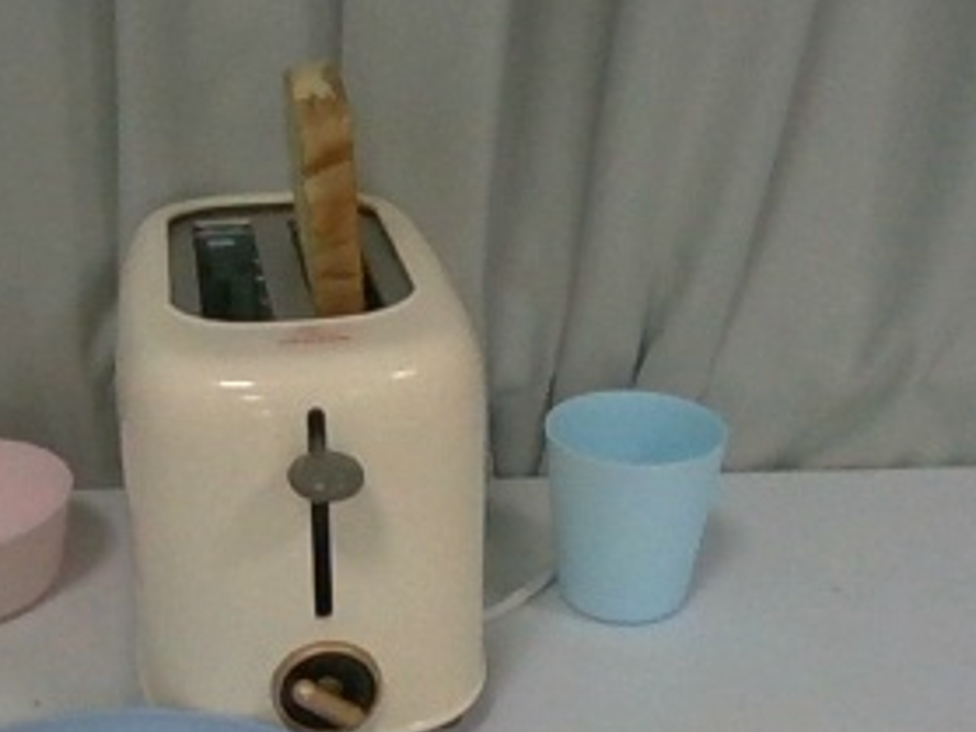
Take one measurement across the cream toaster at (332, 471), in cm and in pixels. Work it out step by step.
Real size ~ 12.7 cm
Edges: (124, 471), (484, 471)
Size in pixels = 484 - 124 = 360 px
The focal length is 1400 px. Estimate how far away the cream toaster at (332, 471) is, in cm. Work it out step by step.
Distance = focal length * real size / size in pixels = 1400 * 12.7 / 360 = 49.4 cm
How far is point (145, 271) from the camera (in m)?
0.537
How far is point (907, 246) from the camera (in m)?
0.659
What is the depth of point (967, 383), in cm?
69.8
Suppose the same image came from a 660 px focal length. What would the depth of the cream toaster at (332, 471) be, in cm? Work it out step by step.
Distance = focal length * real size / size in pixels = 660 * 12.7 / 360 = 23.3 cm
